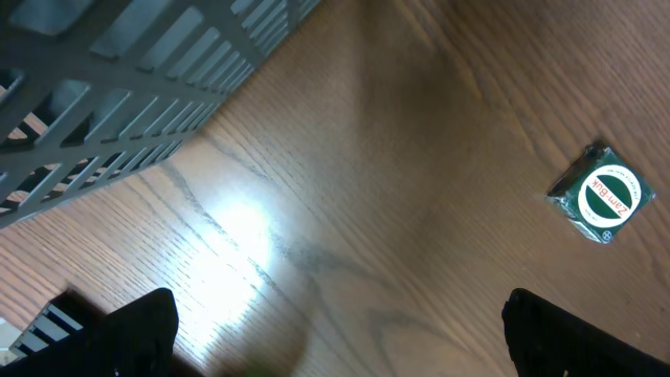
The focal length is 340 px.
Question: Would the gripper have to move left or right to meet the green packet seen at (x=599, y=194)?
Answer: For the green packet seen at (x=599, y=194), it's right.

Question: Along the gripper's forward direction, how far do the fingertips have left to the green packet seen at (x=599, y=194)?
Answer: The green packet seen at (x=599, y=194): 19.9 centimetres.

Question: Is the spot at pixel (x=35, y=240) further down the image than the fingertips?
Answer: No.

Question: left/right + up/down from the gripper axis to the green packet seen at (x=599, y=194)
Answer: It's 23.5 centimetres to the right and 6.4 centimetres down in the gripper's frame.

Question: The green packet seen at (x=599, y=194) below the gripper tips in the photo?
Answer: No.

